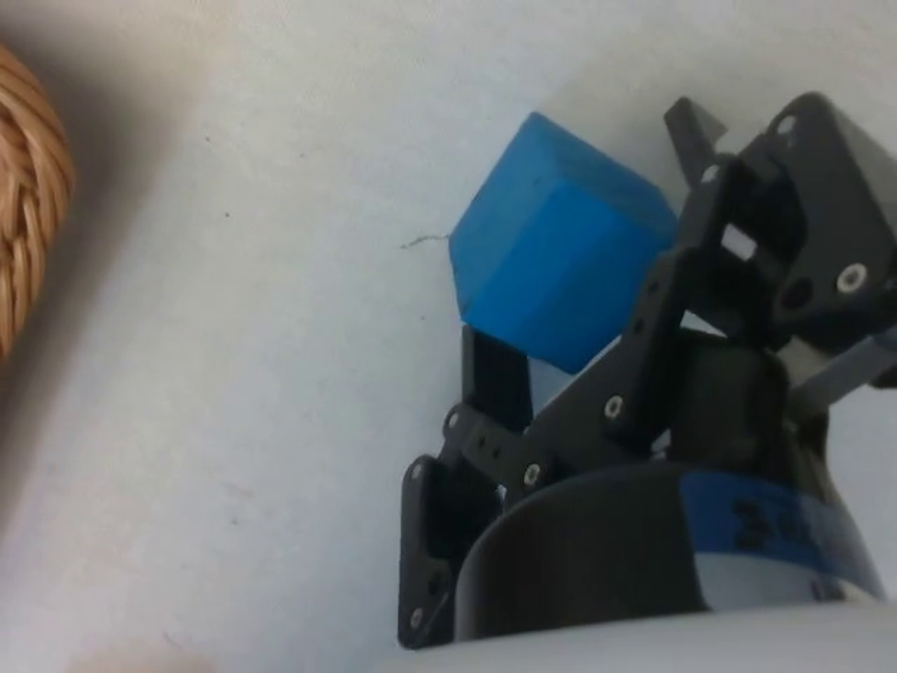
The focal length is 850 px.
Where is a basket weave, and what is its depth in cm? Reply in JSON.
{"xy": [35, 161], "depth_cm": 19.2}
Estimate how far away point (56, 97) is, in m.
0.24
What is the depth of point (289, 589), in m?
0.37
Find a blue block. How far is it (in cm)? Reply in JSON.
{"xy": [555, 244], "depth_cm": 22.5}
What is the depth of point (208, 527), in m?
0.35
